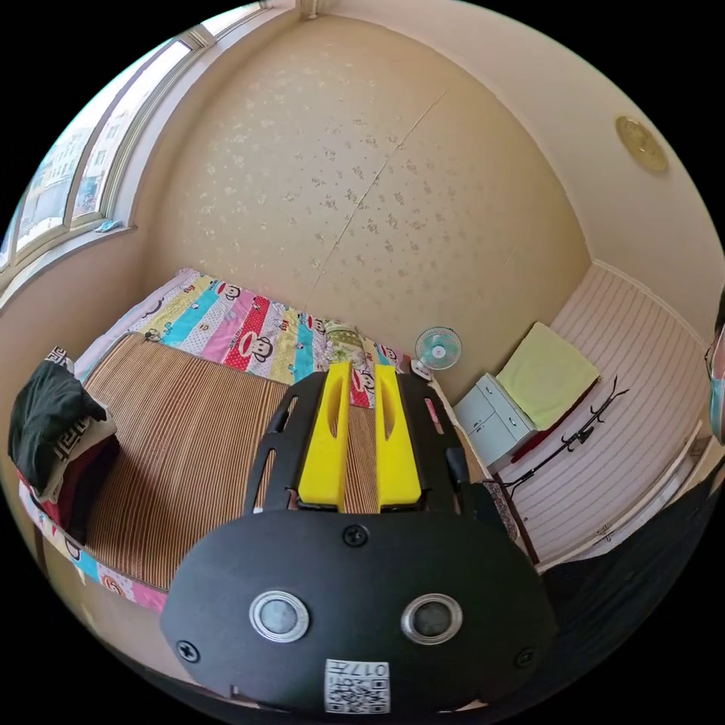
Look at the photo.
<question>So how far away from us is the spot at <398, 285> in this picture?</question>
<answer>approx. 1.61 m</answer>
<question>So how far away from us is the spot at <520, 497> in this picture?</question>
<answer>approx. 2.06 m</answer>
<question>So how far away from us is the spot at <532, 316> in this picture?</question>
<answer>approx. 2.04 m</answer>
